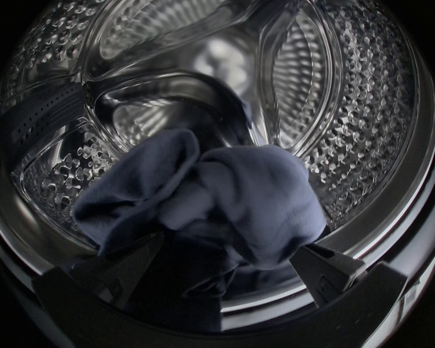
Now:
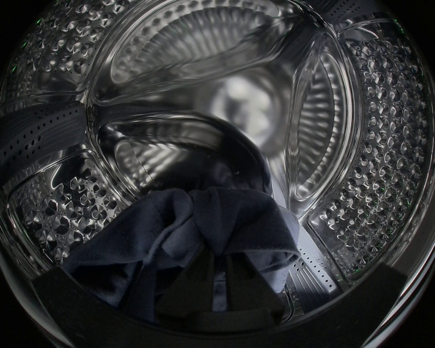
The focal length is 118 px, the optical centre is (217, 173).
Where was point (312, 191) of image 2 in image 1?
[295, 140]
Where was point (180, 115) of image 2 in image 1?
[167, 74]
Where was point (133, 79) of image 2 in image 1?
[121, 54]
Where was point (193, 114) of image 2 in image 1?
[179, 71]
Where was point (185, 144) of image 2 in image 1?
[174, 97]
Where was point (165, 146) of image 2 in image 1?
[157, 102]
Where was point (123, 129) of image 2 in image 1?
[118, 96]
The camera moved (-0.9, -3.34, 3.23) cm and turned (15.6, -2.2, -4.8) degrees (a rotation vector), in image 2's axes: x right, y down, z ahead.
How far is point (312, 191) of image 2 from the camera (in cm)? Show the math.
In image 1: (295, 140)
Lens distortion: too large to triangulate
Estimated depth ≈ 21.0 cm
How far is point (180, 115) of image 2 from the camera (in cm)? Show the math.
In image 1: (167, 74)
Lens distortion: too large to triangulate
Estimated depth ≈ 13.6 cm
